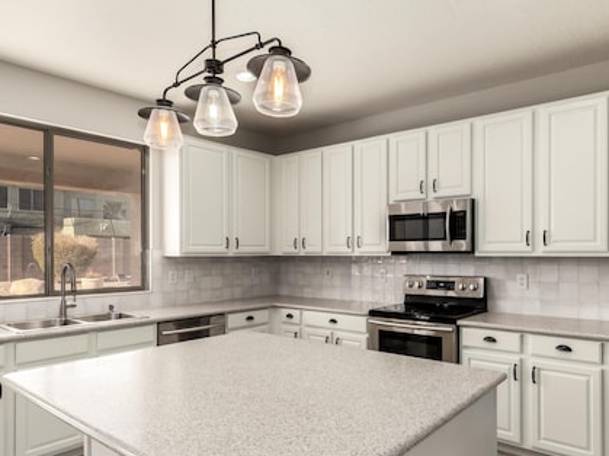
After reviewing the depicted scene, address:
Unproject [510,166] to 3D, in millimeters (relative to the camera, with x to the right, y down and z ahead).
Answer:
(1478, -438, 3100)

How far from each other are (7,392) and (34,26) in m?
2.14

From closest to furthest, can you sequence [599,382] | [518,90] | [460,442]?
[460,442]
[599,382]
[518,90]

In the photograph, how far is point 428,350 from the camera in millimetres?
3101

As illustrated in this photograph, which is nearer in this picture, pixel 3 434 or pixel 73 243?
pixel 3 434

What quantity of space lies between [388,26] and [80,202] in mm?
2726

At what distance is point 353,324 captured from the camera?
12.0 feet

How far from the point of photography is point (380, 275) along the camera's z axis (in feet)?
13.8

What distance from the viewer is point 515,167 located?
10.1ft

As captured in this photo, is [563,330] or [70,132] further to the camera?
[70,132]

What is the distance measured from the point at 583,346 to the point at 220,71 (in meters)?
2.47

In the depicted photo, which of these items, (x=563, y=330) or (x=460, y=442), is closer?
(x=460, y=442)

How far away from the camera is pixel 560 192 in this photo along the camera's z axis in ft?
9.37

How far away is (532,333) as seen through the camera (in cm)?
267

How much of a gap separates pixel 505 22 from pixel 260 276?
3415 mm

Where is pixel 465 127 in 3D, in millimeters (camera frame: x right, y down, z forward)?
(1228, -759, 3335)

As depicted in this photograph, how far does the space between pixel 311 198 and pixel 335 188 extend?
0.30m

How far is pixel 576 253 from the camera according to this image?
9.10ft

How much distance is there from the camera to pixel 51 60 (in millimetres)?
3259

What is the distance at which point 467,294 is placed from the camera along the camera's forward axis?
347 centimetres

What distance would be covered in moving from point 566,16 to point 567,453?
2.57m

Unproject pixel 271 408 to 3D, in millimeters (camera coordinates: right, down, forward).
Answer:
(-99, 557, 1348)

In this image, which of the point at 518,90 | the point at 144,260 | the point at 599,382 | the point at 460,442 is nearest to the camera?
the point at 460,442
